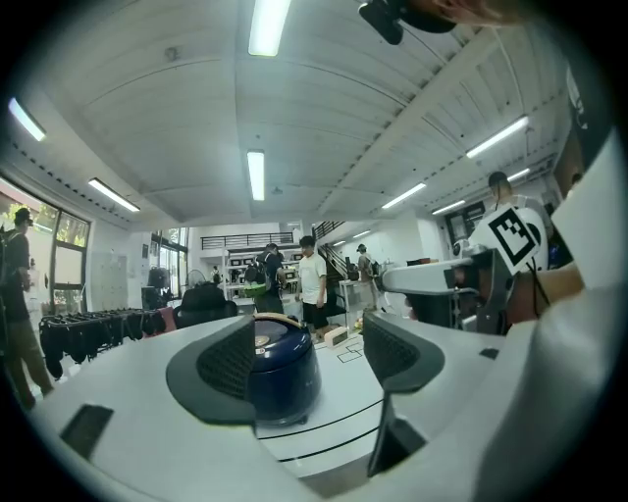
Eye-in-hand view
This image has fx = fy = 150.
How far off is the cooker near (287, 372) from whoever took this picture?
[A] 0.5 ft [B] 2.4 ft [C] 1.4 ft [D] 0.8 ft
[D] 0.8 ft
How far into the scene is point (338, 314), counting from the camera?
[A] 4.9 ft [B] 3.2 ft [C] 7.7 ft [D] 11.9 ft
[C] 7.7 ft
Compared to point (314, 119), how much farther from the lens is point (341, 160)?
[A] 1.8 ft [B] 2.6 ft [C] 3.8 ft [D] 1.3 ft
[B] 2.6 ft
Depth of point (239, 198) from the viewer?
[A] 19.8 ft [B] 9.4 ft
[B] 9.4 ft
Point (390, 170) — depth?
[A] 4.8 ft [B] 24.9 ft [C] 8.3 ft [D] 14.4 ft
[C] 8.3 ft
